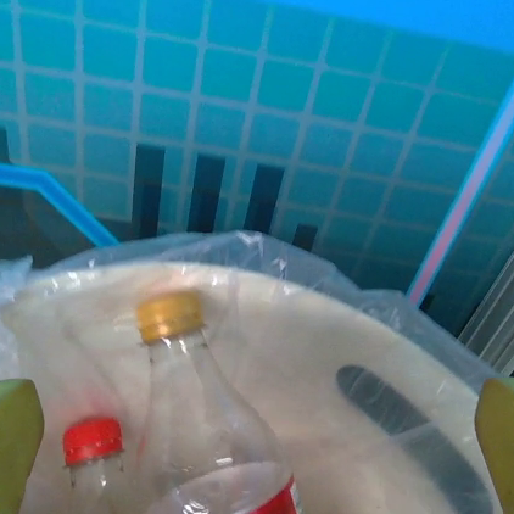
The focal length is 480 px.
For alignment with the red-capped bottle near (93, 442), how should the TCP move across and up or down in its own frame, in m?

0.084 meters to the left; 0.137 meters down

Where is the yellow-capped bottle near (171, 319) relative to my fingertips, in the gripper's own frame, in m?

0.041 meters to the left; 0.072 meters down; 0.121 meters forward

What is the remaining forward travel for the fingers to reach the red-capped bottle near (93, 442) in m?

0.102 meters

